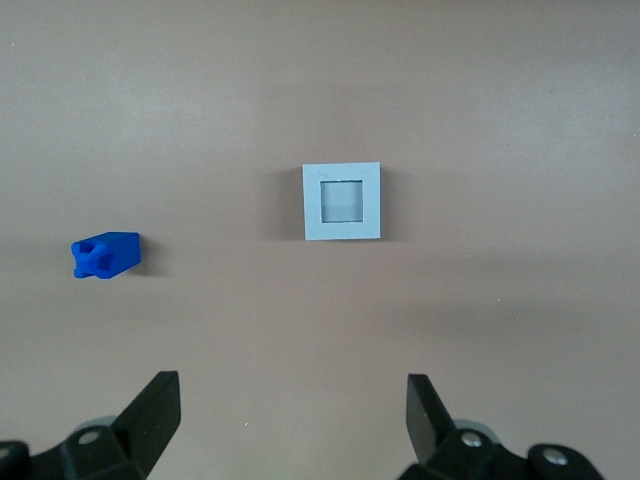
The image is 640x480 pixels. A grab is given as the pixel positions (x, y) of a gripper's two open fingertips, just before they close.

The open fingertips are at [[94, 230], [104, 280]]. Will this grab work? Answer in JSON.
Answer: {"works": true}

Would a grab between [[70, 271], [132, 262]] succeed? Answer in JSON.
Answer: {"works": true}

